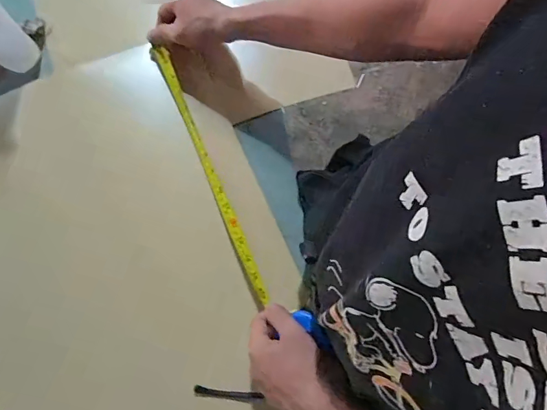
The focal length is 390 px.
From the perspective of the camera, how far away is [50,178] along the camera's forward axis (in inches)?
23.73

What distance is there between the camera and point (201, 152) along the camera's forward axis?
55.7cm

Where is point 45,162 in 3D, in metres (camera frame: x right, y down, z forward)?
(-0.367, -0.067, 0.597)

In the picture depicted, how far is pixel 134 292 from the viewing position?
59.0 cm

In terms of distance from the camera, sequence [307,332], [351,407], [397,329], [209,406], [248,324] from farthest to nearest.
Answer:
[248,324] > [209,406] > [307,332] > [351,407] > [397,329]

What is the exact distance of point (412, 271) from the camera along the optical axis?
0.251 m

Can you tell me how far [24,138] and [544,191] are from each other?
0.646 meters

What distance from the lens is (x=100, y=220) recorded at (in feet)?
2.038

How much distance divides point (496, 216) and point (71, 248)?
567mm

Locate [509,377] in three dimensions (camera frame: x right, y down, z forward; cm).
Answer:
(11.7, 8.7, 21.9)

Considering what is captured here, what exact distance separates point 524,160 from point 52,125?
0.620 meters

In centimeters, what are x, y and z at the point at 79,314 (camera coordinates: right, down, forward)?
(-27.2, 15.3, 53.8)

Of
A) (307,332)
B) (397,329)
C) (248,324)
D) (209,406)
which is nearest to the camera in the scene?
(397,329)

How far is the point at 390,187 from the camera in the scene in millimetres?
297

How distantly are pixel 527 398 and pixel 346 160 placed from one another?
0.351m

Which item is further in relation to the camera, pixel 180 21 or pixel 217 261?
pixel 217 261

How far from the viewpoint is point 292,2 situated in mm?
442

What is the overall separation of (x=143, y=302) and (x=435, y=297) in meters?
0.457

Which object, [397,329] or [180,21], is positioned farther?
[180,21]

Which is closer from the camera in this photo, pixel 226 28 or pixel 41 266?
pixel 226 28

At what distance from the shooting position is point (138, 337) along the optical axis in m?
0.553

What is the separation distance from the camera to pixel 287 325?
0.484 metres

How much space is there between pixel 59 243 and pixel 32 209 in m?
0.071
